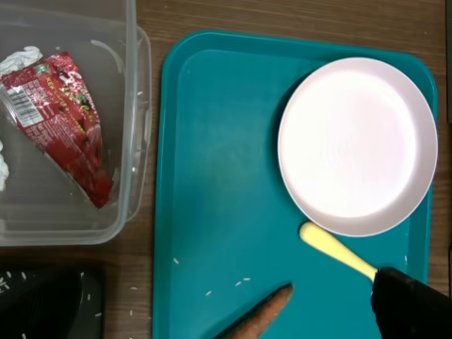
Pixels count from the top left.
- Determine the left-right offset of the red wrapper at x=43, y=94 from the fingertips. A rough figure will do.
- My estimate is 0.16 metres left.
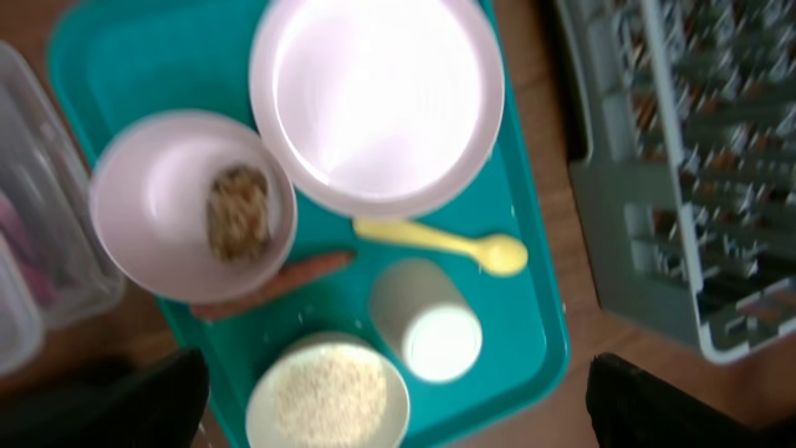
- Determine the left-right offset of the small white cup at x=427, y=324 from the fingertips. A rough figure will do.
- My estimate is 0.02 metres right.
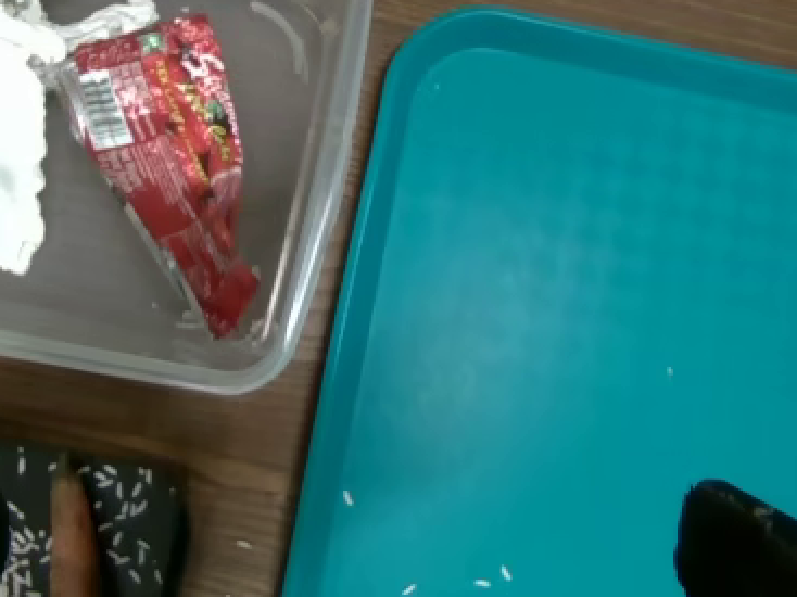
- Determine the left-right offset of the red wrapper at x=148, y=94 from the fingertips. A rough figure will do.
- My estimate is 0.08 metres left.
